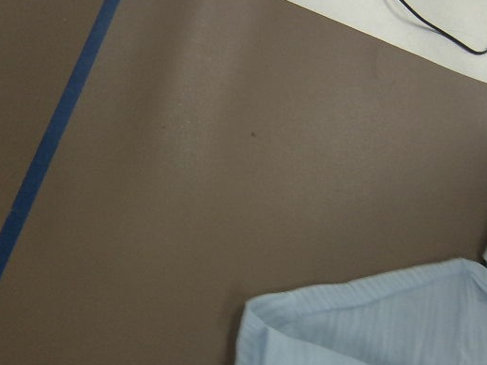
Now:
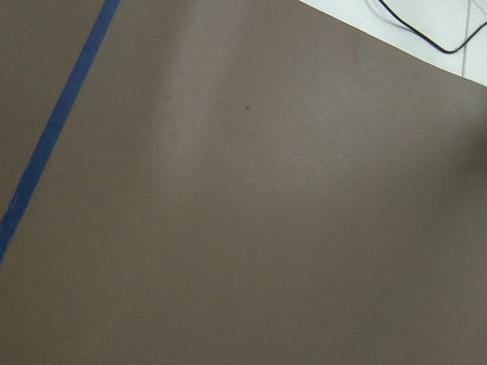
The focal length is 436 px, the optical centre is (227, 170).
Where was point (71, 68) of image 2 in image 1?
[57, 100]
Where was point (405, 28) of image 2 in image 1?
[430, 29]
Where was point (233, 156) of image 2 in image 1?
[237, 189]
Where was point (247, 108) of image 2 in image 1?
[252, 134]
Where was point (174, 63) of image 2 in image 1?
[170, 88]
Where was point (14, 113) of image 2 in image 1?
out of view
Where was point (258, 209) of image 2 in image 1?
[266, 249]
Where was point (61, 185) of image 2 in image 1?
[47, 232]
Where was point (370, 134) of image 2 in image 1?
[392, 157]
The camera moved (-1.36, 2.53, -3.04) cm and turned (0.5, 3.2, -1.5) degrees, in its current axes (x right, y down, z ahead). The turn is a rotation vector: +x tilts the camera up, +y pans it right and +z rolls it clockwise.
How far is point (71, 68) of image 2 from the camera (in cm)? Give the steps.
Match in image 1: (57, 100)
Lens distortion: small
Corrected for the turn = (57, 100) rotated by (-0.5, -3.2, 1.5) degrees = (30, 97)
Disparity in x = 30 - 71 = -41 px
Pixels from centre = 30 - 227 = -197 px
Depth = (focal length × move right - pixels from centre × move ahead) / disparity = (436 × (-1.36) - (-197) × (-3.04)) / (-41) = (-592.96 - 598.88) / (-41) = -1191.84 / (-41) = 29.1 cm
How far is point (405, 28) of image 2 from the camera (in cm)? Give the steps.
Match in image 1: (430, 29)
Lens distortion: small
Corrected for the turn = (430, 29) rotated by (-0.5, -3.2, 1.5) degrees = (404, 41)
Disparity in y = 41 - 28 = 13 px
Pixels from centre = 41 - 170 = -129 px
Depth = (focal length × move down - pixels from centre × move ahead) / disparity = (436 × 2.53 - (-129) × (-3.04)) / 13 = (1103.08 - 392.16) / 13 = 710.92 / 13 = 54.7 cm
